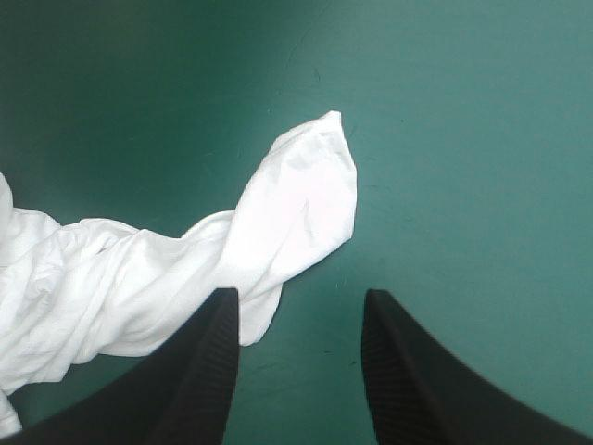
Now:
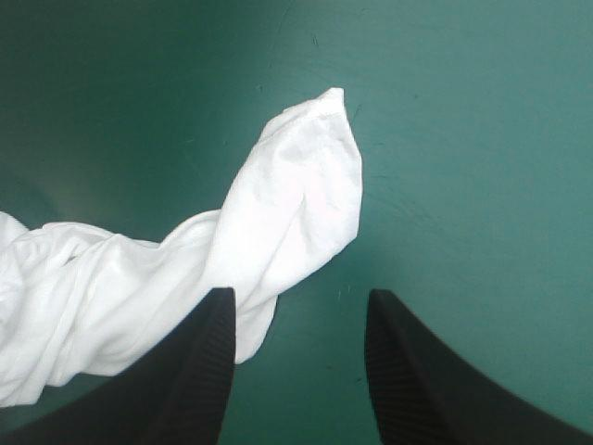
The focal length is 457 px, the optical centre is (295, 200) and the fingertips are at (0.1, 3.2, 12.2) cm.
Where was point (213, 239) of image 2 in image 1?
[228, 234]
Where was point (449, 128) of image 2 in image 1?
[431, 147]
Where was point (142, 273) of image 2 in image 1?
[165, 261]
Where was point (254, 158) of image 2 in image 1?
[265, 165]
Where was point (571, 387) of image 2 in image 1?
[537, 373]
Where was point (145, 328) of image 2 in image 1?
[168, 306]
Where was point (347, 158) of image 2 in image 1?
[344, 169]
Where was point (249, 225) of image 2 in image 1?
[260, 221]
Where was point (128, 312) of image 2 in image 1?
[153, 293]
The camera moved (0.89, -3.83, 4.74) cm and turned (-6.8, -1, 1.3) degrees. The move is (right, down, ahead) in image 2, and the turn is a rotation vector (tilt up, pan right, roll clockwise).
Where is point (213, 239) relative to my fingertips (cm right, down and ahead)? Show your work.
In image 1: (228, 234)
Lens distortion: small
With the camera's turn undone = (228, 234) rotated by (6.8, 1, -1.3) degrees = (236, 181)
Shift in y = 181 − 239 = -58 px
Pixels from centre = 181 − 200 = -19 px
Depth = (focal length × move down − pixels from centre × move ahead) ÷ shift = (457 × (-3.83) − (-19) × 4.74) ÷ (-58) = (-1750.31 − (-90.06)) ÷ (-58) = -1660.25 ÷ (-58) = 28.6 cm
Right of the camera = (x − centre x) × depth ÷ focal length = (213 − 295) × 28.6 ÷ 457 = -5.1 cm
Down from the camera = (y − centre y) × depth ÷ focal length = (239 − 200) × 28.6 ÷ 457 = 2.4 cm
Offset = (right, down, depth) − fingertips = (-5.1, 2.4, 28.6) − (0.1, 3.2, 12.2) = (-5.2, -0.8, 16.4) cm
Between the fingers? no
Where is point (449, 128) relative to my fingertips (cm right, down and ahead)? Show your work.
In image 1: (431, 147)
Lens distortion: small
With the camera's turn undone = (431, 147) rotated by (6.8, 1, -1.3) degrees = (441, 87)
Shift in y = 87 − 128 = -41 px
Pixels from centre = 87 − 200 = -113 px
Depth = (focal length × move down − pixels from centre × move ahead) ÷ shift = (457 × (-3.83) − (-113) × 4.74) ÷ (-41) = (-1750.31 − (-535.62)) ÷ (-41) = -1214.69 ÷ (-41) = 29.6 cm
Right of the camera = (x − centre x) × depth ÷ focal length = (449 − 295) × 29.6 ÷ 457 = 10.0 cm
Down from the camera = (y − centre y) × depth ÷ focal length = (128 − 200) × 29.6 ÷ 457 = -4.7 cm
Offset = (right, down, depth) − fingertips = (10.0, -4.7, 29.6) − (0.1, 3.2, 12.2) = (9.9, -7.9, 17.4) cm
Between the fingers? no
